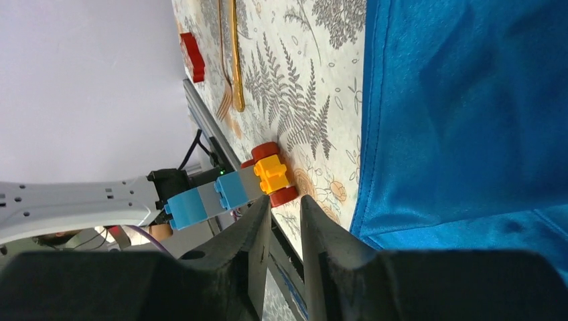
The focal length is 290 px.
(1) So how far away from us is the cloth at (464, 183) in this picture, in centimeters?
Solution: 11.2 cm
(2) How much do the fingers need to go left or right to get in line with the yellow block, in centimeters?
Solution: 1.6 cm left
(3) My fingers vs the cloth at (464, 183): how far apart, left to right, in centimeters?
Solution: 7.0 cm right
